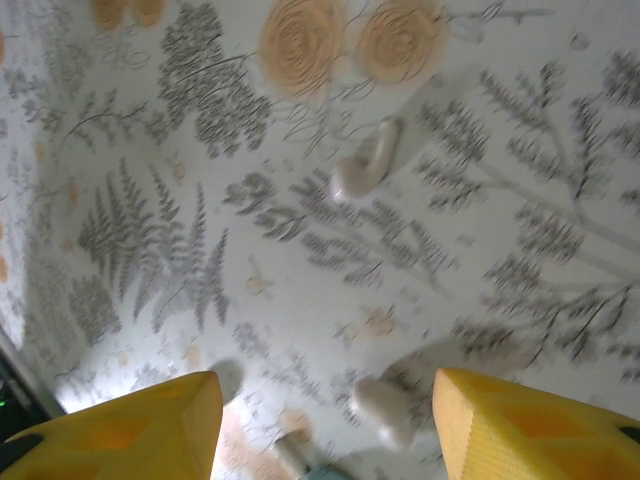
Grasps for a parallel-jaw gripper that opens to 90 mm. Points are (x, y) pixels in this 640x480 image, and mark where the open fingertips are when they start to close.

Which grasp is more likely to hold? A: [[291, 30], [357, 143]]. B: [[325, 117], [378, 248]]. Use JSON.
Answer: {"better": "B", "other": "misses"}

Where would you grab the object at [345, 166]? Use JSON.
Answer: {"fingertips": [[345, 138], [375, 214]]}

